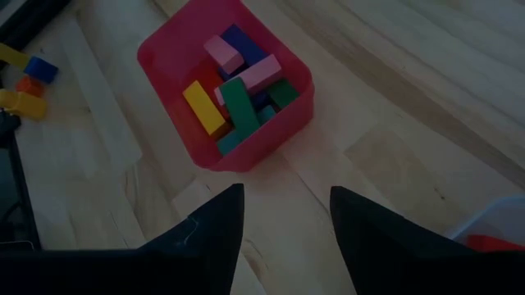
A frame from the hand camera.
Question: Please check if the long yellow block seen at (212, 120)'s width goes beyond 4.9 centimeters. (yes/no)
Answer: No.

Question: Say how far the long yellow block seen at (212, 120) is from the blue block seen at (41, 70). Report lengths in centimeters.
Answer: My estimate is 36 centimeters.

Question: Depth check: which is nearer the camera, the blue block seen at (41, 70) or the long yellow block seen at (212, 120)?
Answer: The long yellow block is closer to the camera.

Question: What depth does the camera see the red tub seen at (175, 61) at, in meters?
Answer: Maybe 0.33 meters.

